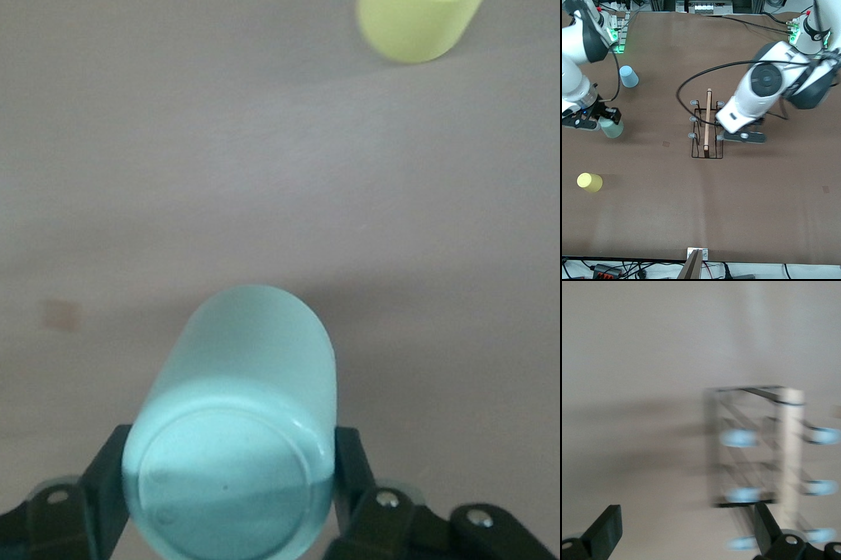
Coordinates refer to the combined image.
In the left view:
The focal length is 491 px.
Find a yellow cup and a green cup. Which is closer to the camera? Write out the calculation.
Yellow cup: pixel (420, 5), depth ≈ 26.3 cm
Green cup: pixel (239, 459), depth ≈ 11.9 cm
Compare the depths: 11.9 < 26.3
Closer to the camera: green cup
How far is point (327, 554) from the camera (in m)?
0.089
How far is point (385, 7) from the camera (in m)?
0.285
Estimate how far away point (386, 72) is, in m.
0.334
